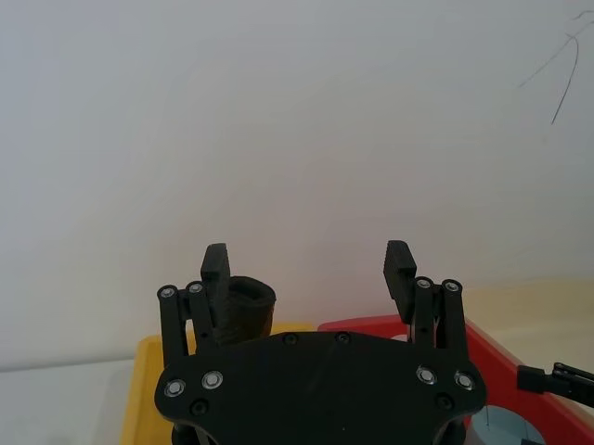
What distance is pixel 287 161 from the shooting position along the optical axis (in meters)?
0.407

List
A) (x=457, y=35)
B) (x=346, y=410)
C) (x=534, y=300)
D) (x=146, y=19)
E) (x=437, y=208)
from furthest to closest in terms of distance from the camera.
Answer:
(x=534, y=300), (x=437, y=208), (x=457, y=35), (x=146, y=19), (x=346, y=410)

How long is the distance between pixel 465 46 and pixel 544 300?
421 mm

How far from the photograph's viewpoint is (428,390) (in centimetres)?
9.9

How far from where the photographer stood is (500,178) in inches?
19.57

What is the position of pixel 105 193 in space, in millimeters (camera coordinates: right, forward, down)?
(-202, 385, -32)

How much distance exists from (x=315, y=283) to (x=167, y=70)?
0.301m

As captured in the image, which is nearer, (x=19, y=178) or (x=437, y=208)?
(x=19, y=178)

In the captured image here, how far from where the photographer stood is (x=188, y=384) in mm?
103

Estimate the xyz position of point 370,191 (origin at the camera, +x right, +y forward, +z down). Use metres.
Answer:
(0.092, 0.452, -0.040)

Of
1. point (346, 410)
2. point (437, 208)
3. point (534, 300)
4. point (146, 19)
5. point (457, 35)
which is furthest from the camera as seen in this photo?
point (534, 300)

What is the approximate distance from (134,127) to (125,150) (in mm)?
26

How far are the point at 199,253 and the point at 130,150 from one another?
0.137 m

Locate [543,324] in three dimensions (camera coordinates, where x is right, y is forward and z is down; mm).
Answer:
(401, 586, 163)

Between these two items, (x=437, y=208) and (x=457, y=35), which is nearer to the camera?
(x=457, y=35)

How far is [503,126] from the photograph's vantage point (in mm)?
466

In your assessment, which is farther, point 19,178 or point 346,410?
point 19,178

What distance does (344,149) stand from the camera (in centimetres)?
42.3

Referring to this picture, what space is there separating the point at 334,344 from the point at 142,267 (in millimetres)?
367

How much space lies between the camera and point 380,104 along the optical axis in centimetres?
41.6

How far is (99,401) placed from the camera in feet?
1.338

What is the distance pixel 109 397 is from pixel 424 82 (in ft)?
1.680

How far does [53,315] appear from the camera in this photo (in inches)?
16.83
